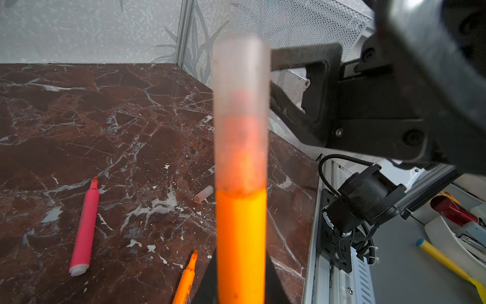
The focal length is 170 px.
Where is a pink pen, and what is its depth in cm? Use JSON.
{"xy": [84, 226], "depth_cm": 20.6}
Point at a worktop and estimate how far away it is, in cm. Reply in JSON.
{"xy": [78, 118], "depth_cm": 33.0}
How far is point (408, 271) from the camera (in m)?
0.389
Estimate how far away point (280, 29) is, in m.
0.579
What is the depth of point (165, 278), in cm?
8.4
